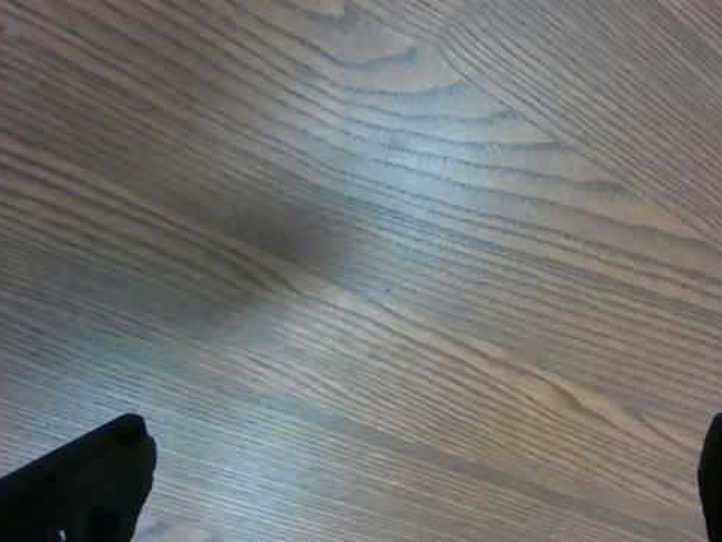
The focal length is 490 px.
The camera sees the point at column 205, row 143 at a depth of 23.2 cm.
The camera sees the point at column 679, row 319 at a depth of 30.7 cm.
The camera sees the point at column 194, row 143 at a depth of 23.1 cm.
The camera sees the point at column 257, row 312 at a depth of 25.5 cm.
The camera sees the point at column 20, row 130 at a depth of 21.8 cm.
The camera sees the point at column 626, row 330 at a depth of 30.1 cm.
